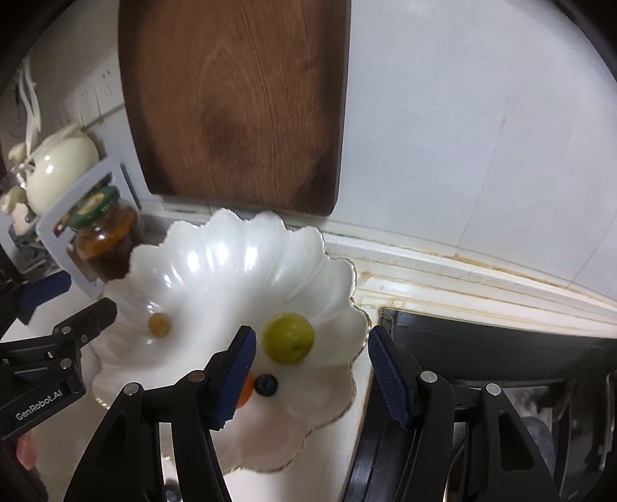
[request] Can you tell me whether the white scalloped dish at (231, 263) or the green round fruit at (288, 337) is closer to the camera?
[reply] green round fruit
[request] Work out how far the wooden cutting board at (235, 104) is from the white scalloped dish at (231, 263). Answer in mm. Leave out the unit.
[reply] 188
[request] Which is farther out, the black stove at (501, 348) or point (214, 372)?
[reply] black stove at (501, 348)
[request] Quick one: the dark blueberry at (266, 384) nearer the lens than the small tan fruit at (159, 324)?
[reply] Yep
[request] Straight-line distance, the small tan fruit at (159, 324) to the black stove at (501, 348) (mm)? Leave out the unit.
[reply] 411
